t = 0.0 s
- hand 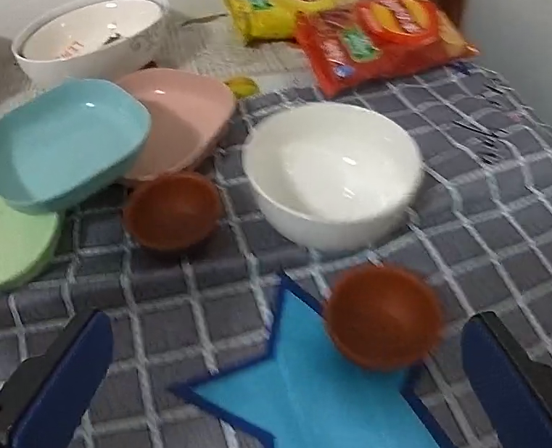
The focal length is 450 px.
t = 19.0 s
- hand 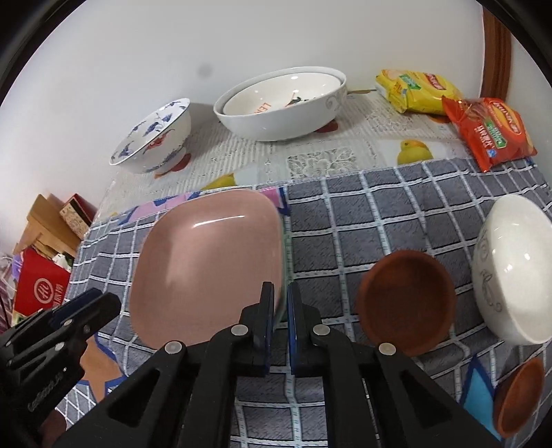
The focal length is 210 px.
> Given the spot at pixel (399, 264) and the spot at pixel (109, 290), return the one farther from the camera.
spot at pixel (109, 290)
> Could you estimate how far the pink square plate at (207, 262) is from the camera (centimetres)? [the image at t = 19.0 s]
18.1
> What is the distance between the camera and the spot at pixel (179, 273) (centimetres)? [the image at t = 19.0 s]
18.4
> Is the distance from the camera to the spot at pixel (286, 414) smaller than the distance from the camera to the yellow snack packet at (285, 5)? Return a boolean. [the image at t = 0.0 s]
true
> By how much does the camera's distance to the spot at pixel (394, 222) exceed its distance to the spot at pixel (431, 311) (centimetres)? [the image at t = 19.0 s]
6.0
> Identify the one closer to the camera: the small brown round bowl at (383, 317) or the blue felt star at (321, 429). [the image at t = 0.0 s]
blue felt star
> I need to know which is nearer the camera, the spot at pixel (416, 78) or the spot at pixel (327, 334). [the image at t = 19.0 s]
spot at pixel (327, 334)
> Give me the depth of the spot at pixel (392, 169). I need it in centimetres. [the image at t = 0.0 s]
31.6
